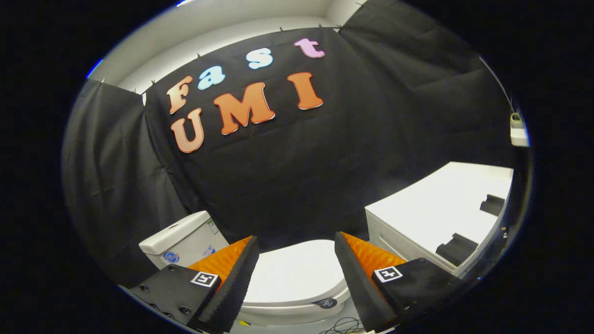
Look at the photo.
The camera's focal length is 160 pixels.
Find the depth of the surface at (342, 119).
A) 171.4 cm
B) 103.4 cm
B) 103.4 cm
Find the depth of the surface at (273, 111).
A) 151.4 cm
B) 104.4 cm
B) 104.4 cm
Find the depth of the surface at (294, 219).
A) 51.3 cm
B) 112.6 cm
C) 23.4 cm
B) 112.6 cm
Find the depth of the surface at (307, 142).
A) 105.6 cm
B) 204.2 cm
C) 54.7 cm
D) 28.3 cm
A) 105.6 cm
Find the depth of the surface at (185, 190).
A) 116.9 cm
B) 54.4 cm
A) 116.9 cm
